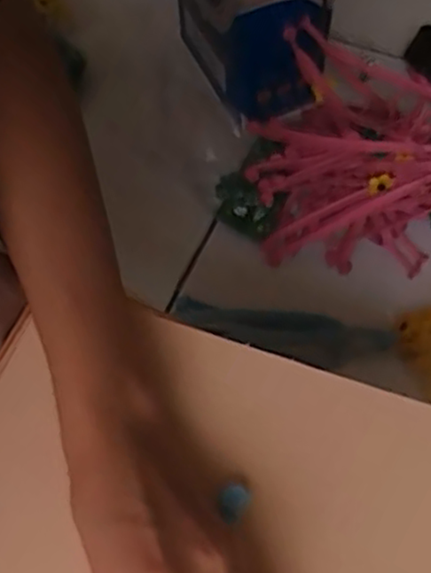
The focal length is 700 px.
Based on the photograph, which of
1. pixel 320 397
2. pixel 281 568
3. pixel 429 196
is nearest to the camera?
pixel 281 568

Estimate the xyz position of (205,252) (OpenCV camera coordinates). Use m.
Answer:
(-0.010, -0.033, 0.683)

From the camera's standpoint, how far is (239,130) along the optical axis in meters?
0.673

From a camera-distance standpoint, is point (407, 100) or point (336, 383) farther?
point (407, 100)

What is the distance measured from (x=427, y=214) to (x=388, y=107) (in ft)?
0.397

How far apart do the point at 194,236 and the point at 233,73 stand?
0.561 ft

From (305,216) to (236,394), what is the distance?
1.108 feet

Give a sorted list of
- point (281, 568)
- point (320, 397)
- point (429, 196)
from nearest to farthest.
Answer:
point (281, 568) < point (320, 397) < point (429, 196)

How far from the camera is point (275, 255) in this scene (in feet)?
2.208

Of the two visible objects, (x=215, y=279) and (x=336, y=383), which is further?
(x=215, y=279)

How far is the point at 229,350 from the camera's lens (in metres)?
0.369

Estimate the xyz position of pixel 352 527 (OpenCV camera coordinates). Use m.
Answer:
(0.064, 0.112, 0.328)

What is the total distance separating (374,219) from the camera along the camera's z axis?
2.134 ft

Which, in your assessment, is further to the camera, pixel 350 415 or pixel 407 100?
pixel 407 100

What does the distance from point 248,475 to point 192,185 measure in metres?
0.361

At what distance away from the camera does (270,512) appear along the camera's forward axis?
0.332m

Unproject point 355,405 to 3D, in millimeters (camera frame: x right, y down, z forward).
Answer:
(70, 60, 354)

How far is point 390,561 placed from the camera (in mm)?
319

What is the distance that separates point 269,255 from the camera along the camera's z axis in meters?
0.673

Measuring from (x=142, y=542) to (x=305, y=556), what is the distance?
0.088 m

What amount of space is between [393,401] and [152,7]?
24.71 inches

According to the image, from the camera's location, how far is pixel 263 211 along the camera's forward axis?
0.650 metres

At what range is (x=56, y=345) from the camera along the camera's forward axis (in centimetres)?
32.3
